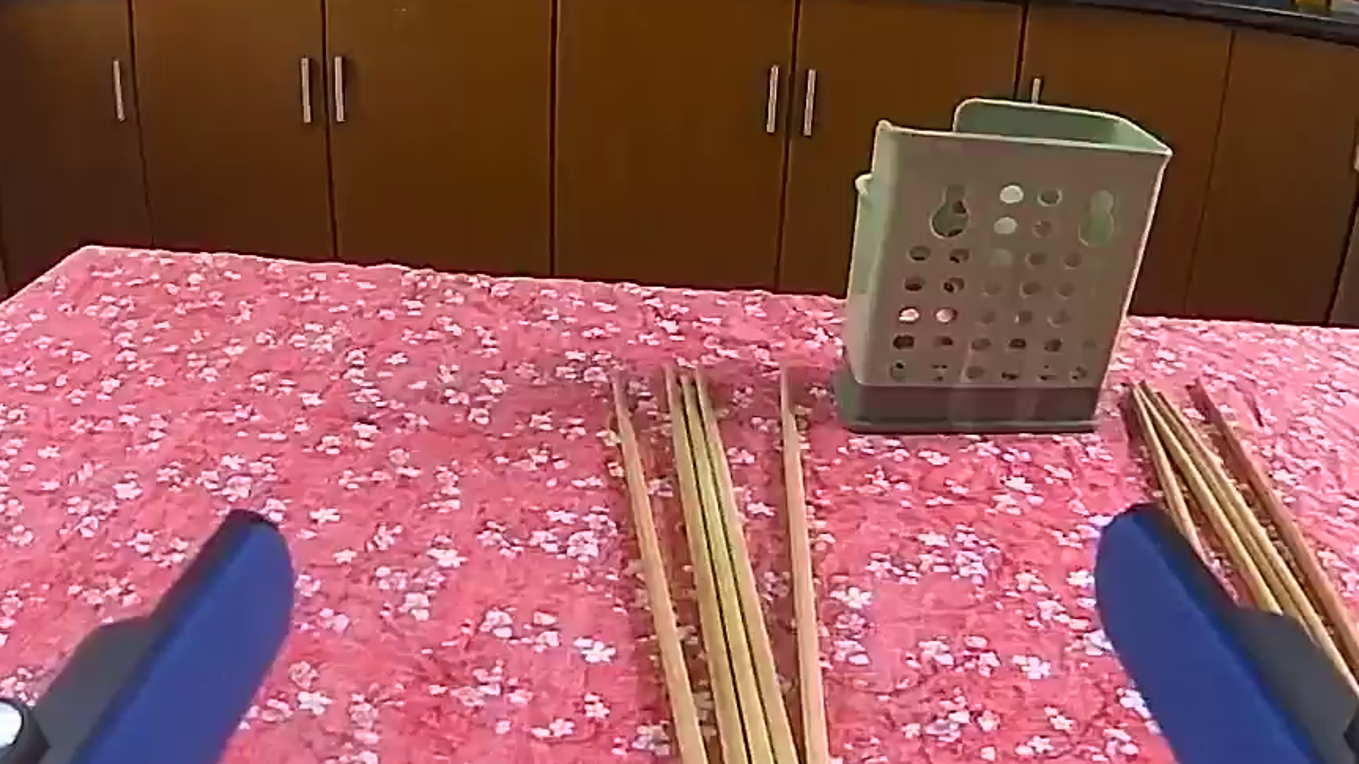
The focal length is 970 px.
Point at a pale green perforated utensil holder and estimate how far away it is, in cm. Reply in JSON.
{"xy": [997, 281], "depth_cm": 39.9}
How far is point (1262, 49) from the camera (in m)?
1.47
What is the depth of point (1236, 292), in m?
1.64
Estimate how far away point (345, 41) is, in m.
1.42
